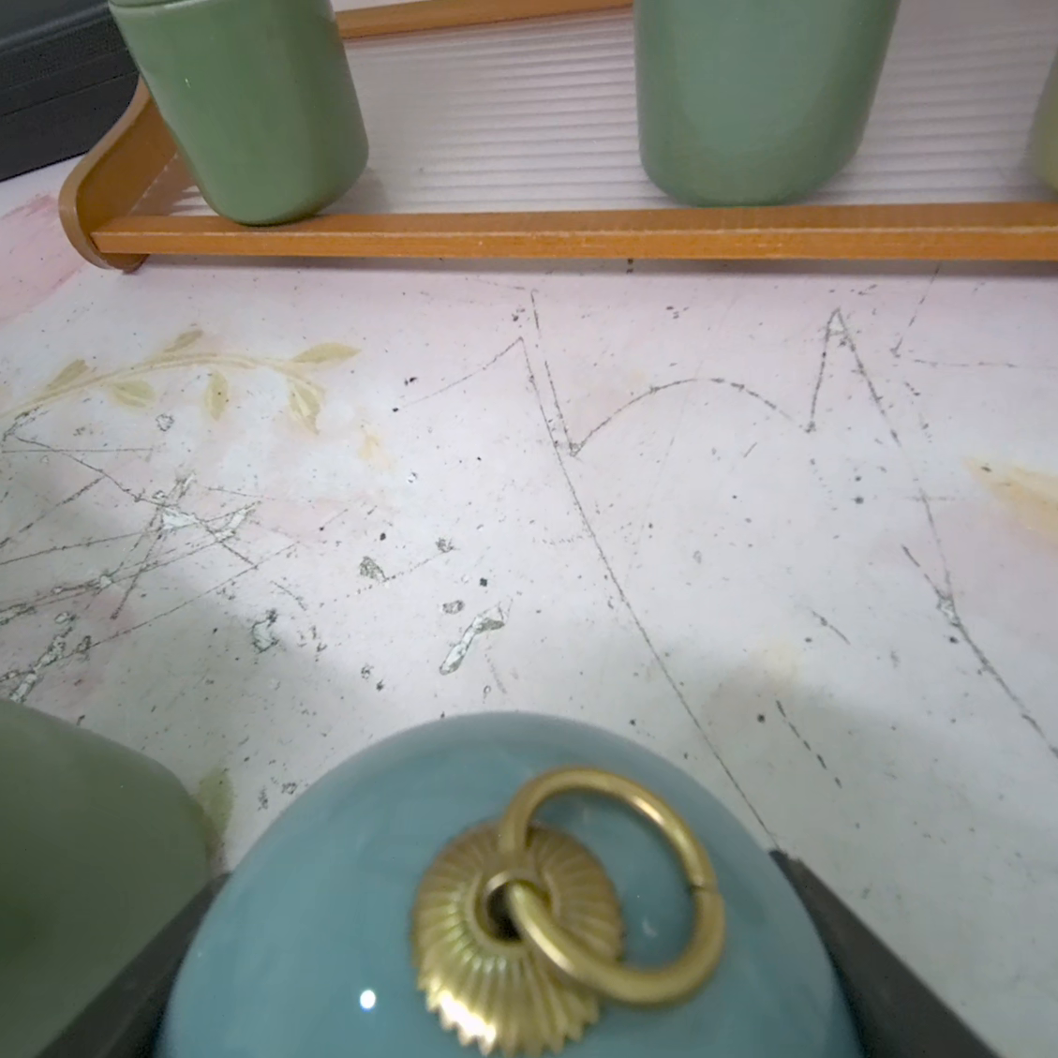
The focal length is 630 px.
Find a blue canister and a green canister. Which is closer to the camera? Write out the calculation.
Blue canister: pixel (438, 957), depth ≈ 5.9 cm
Green canister: pixel (238, 58), depth ≈ 21.5 cm
Compare the depths: 5.9 < 21.5
Answer: blue canister
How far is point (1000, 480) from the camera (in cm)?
17.2
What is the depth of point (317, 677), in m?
0.186
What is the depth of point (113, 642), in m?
0.208
